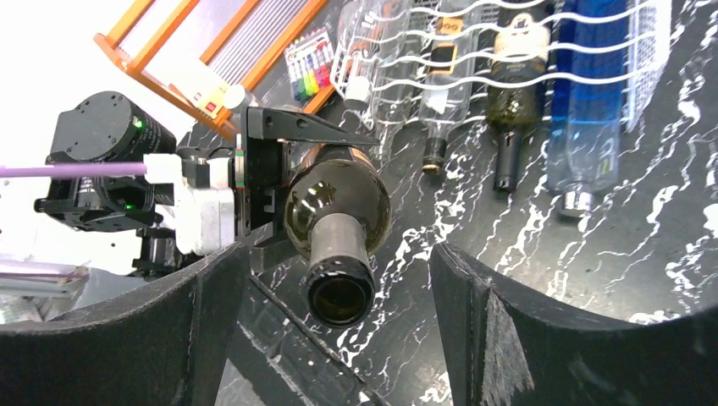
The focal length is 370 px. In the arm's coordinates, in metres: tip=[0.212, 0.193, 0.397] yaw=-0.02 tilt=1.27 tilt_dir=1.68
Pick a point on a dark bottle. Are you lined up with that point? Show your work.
Dark bottle: pixel (337, 211)
Where the gripper would land if lowered vertically: (350, 255)
Error right in the picture ~ -0.025 m
Error up in the picture ~ 0.037 m
Picture right, in the arm's axes = (cos(yaw), sin(yaw)) = (cos(-0.02), sin(-0.02)) = (1.000, -0.020)
Picture up, in the arm's axes = (-sin(yaw), cos(yaw)) = (0.020, 1.000)
Move = error right * picture right + error up * picture up = -0.025 * (1.000, -0.020) + 0.037 * (0.020, 1.000) = (-0.024, 0.037) m
Target = tip + move = (0.212, 0.193) + (-0.024, 0.037) = (0.188, 0.230) m
Distance to move = sqrt((-0.024)**2 + 0.037**2) = 0.044 m
Lined up (within 0.02 m)? 0.044 >= 0.02, so no
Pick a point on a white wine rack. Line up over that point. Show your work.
White wine rack: pixel (647, 42)
Where the gripper would land if lowered vertically: (350, 255)
Error right in the picture ~ 0.232 m
Error up in the picture ~ 0.261 m
Picture right, in the arm's axes = (cos(yaw), sin(yaw)) = (cos(-0.02), sin(-0.02)) = (1.000, -0.020)
Picture up, in the arm's axes = (-sin(yaw), cos(yaw)) = (0.020, 1.000)
Move = error right * picture right + error up * picture up = 0.232 * (1.000, -0.020) + 0.261 * (0.020, 1.000) = (0.237, 0.256) m
Target = tip + move = (0.212, 0.193) + (0.237, 0.256) = (0.449, 0.449) m
Distance to move = sqrt(0.237**2 + 0.256**2) = 0.349 m
Lined up already (within 0.02 m)? 0.349 >= 0.02, so no
